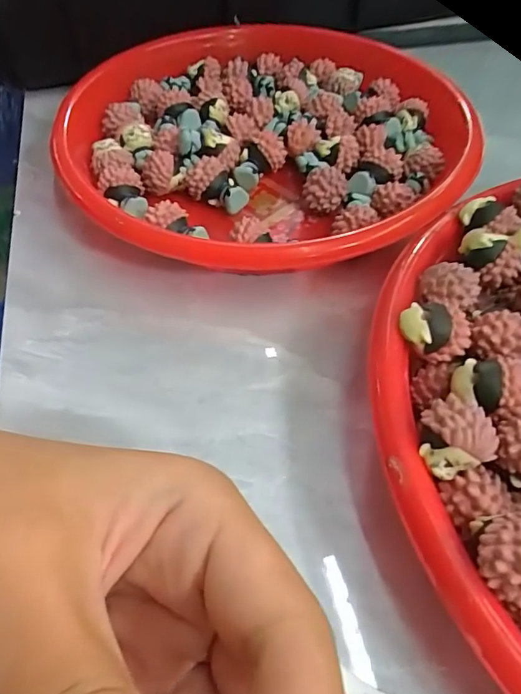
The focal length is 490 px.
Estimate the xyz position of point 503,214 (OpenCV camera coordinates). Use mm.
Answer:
(89, -48, 181)

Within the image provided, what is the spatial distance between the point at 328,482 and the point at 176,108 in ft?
0.696

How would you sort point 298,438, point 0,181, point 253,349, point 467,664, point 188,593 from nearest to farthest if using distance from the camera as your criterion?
point 188,593 < point 467,664 < point 298,438 < point 253,349 < point 0,181

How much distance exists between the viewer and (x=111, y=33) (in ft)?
0.954

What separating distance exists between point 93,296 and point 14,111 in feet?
3.475

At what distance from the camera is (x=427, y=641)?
0.428ft

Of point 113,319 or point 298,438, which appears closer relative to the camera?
point 298,438

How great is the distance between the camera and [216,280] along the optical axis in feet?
0.694

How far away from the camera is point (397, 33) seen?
369 millimetres

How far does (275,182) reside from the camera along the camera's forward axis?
24.6cm

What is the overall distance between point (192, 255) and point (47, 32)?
24.3 cm

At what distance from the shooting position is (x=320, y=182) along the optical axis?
216mm

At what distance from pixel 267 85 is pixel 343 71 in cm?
4.5

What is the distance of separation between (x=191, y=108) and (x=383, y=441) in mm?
205

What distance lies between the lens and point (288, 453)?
0.162m

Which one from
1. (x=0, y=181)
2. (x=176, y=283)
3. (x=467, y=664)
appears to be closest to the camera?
(x=467, y=664)

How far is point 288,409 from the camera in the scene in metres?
0.173

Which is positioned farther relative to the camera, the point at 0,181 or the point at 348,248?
the point at 0,181

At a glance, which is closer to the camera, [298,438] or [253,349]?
[298,438]

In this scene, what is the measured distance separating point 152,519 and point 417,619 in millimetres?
82

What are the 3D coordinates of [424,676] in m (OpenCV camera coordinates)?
(0.042, 0.084, 0.126)

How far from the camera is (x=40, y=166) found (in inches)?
10.41

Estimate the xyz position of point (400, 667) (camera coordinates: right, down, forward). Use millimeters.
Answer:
(36, 82, 127)
